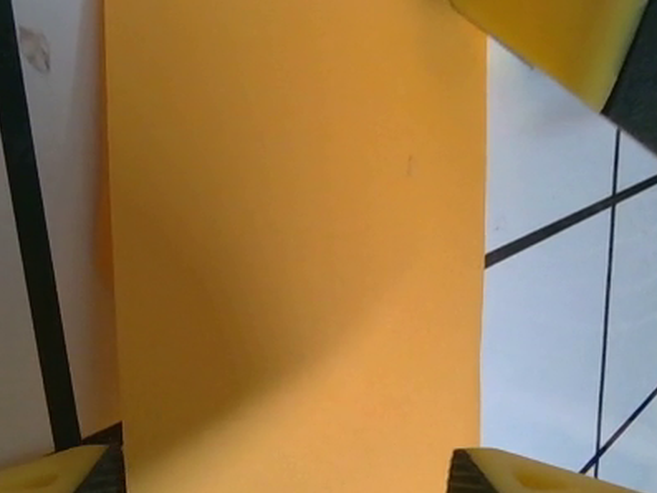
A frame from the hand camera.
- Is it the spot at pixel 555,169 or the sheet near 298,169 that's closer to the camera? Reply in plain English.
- Looking at the spot at pixel 555,169 and the sheet near 298,169, the camera sits closer to the sheet near 298,169.
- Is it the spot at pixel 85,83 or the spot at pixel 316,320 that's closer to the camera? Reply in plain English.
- Looking at the spot at pixel 85,83 and the spot at pixel 316,320, the camera sits closer to the spot at pixel 85,83.
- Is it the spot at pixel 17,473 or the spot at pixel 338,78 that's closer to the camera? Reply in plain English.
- Looking at the spot at pixel 17,473 and the spot at pixel 338,78, the camera sits closer to the spot at pixel 17,473.
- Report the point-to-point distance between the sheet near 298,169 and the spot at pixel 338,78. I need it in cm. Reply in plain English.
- The direct distance between the sheet near 298,169 and the spot at pixel 338,78 works out to 1.9 centimetres.
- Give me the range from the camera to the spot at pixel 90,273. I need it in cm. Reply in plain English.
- From the lens, the spot at pixel 90,273 is about 8.9 centimetres away.
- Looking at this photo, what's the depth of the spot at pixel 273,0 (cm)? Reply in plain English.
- Looking through the camera, the spot at pixel 273,0 is about 10.5 centimetres away.
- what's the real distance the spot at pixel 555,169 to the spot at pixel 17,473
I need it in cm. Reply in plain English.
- The distance from the spot at pixel 555,169 to the spot at pixel 17,473 is 16.3 centimetres.
